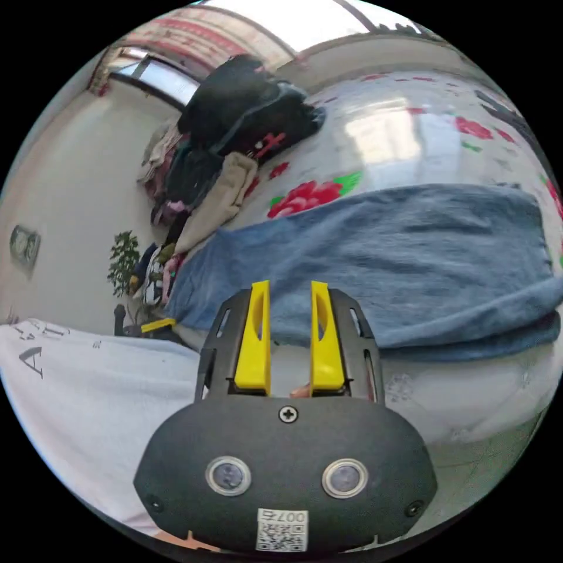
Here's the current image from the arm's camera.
The spot at pixel (196, 194) vs the spot at pixel (379, 229): is the first one nearer the camera? Write 1 for yes and 0 for no.
Answer:
0
Can you see whether the spot at pixel (326, 179) or the spot at pixel (240, 204) is farther from the camera?
Answer:
I think the spot at pixel (240, 204).
Kindly provide the distance between the spot at pixel (185, 175) and the spot at pixel (326, 179).
Answer:
Looks like 822 millimeters.
Estimate the real-world distance between the spot at pixel (235, 166) and the spot at pixel (240, 204).
Answer:
~211 millimeters
